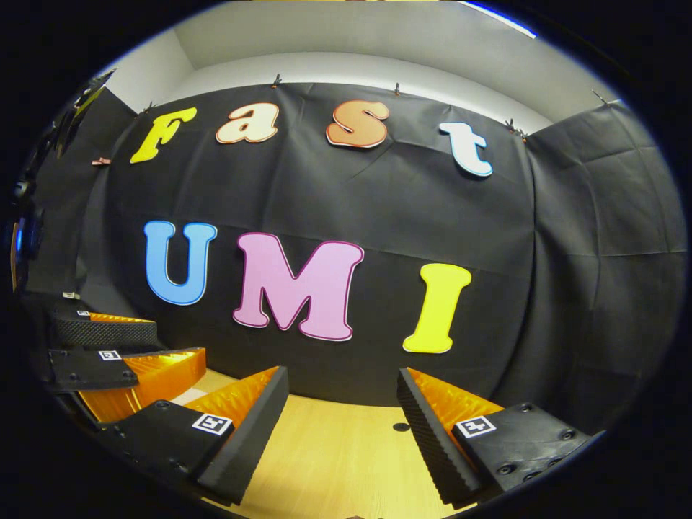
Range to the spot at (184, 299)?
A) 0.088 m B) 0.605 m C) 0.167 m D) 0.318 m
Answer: B)
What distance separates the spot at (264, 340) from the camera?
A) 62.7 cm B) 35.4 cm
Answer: A)
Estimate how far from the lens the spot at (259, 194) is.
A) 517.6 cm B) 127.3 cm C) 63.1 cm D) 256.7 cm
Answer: C)
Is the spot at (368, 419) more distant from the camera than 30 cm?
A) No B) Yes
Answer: B)
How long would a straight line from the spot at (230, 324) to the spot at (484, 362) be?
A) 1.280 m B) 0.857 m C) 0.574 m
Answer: B)
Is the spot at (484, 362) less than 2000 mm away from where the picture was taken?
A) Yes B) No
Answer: A)
